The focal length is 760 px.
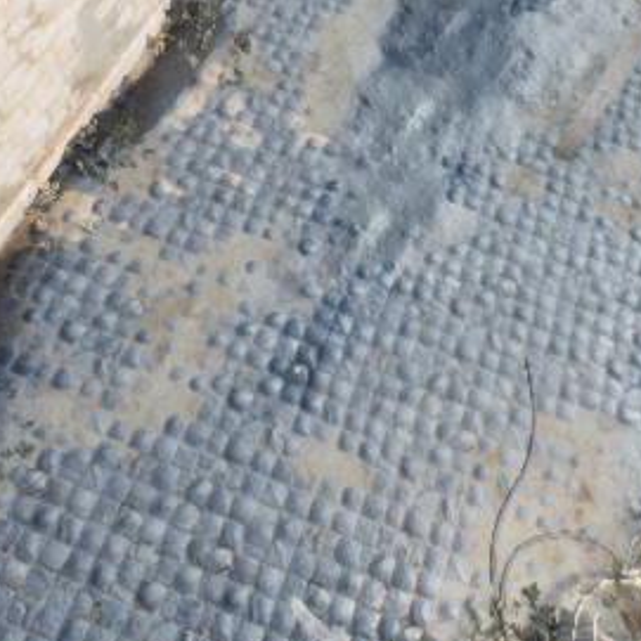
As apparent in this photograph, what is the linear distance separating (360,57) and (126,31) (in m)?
3.28

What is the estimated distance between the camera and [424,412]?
28.7 ft

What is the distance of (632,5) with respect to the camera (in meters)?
11.6

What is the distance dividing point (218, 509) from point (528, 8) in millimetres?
8670

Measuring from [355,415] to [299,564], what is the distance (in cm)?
159

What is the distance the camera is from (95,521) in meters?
8.05

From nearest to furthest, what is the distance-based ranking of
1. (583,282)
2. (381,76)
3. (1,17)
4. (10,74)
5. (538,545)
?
(1,17), (10,74), (538,545), (583,282), (381,76)

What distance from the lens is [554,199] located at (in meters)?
9.97

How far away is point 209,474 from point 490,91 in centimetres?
649

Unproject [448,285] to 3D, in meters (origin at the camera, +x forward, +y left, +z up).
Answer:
(9.36, -1.60, 0.49)

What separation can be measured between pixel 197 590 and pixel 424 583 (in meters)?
2.23

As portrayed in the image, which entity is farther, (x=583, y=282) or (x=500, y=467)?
(x=583, y=282)

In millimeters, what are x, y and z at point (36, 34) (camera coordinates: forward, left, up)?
(7740, 2979, 3035)

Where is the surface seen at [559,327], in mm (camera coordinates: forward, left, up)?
(9288, -2949, -36)

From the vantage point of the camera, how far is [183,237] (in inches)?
364

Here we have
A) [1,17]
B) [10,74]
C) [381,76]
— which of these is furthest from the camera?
[381,76]

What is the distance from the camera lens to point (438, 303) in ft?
30.3

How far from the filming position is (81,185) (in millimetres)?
9357

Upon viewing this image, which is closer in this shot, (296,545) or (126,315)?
(296,545)

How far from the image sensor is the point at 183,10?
10.5 meters

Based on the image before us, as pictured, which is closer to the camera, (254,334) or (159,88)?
(254,334)

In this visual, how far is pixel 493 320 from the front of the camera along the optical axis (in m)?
9.24

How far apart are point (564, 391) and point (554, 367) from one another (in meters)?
0.29
